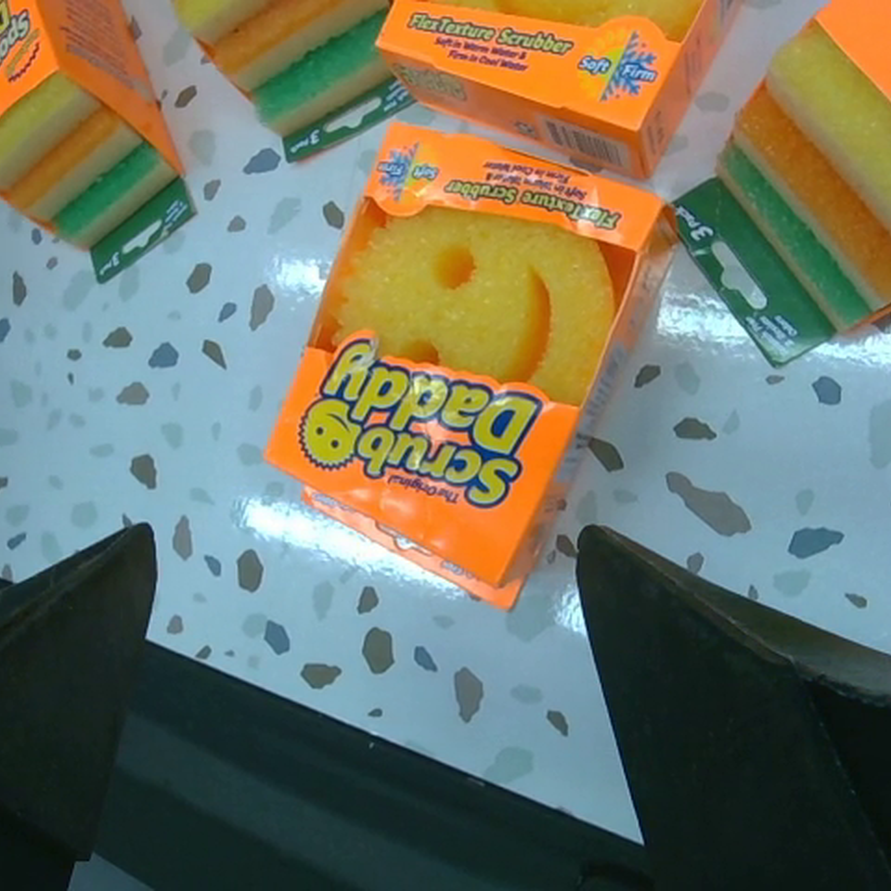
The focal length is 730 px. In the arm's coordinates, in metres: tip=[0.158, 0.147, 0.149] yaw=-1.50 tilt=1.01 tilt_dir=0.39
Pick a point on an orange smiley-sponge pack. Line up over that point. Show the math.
Orange smiley-sponge pack: pixel (498, 273)
Where the gripper would land: (504, 528)
Error right in the image ≈ -0.001 m
Error up in the image ≈ 0.084 m
Image right, in the arm's axes = (cos(yaw), sin(yaw)) = (cos(-1.50), sin(-1.50)) = (0.071, -0.997)
Image up, in the arm's axes = (-sin(yaw), cos(yaw)) = (0.997, 0.071)
Move = error right * image right + error up * image up = -0.001 * (0.071, -0.997) + 0.084 * (0.997, 0.071) = (0.084, 0.007) m
Goal = tip + move = (0.158, 0.147) + (0.084, 0.007) = (0.242, 0.154) m
Length of the move = sqrt(0.084^2 + 0.007^2) = 0.084 m
Lined up already (within 0.02 m)? 0.084 >= 0.02, so no
